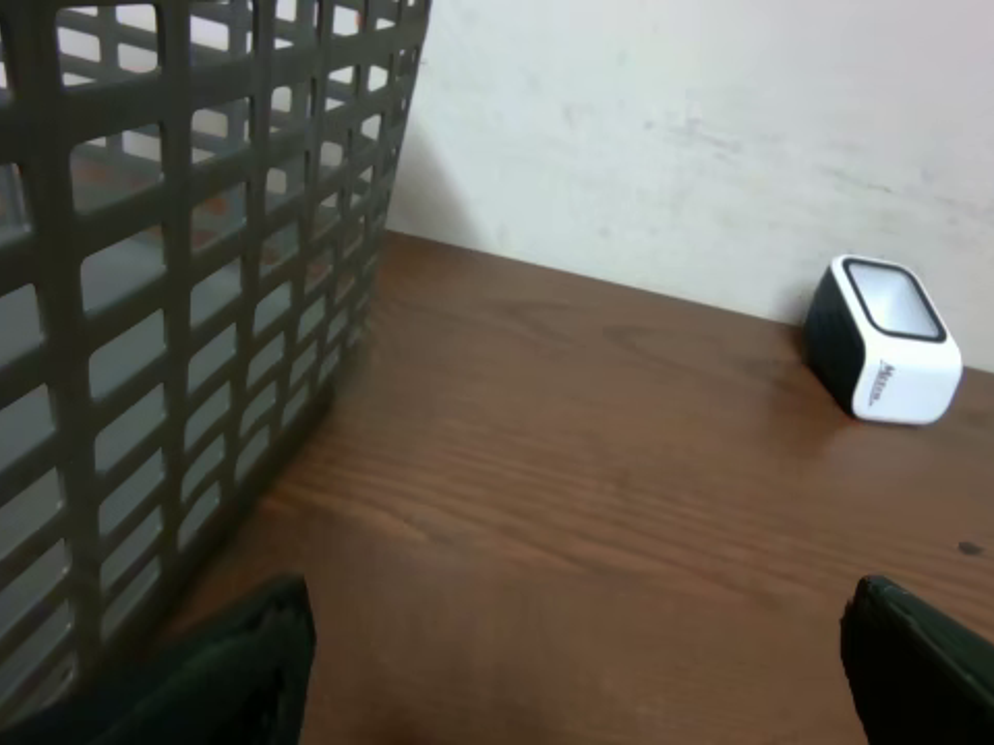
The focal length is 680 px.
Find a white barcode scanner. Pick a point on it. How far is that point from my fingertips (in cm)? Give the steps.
Where the fingertips would meet: pixel (567, 612), depth ≈ 9.5 cm
White barcode scanner: pixel (883, 340), depth ≈ 48.9 cm
Ahead = object depth - fingertip depth = 48.9 - 9.5 = 39.4 cm
Right of the fingertips ≈ 22.6 cm
Down from the fingertips ≈ -5.8 cm
Total distance = sqrt(ahead^2 + right^2 + down^2) = sqrt(39.4^2 + 22.6^2 + (-5.8)^2) = 45.8 cm
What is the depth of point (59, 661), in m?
0.18
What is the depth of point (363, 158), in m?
0.29
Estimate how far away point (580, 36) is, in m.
0.52
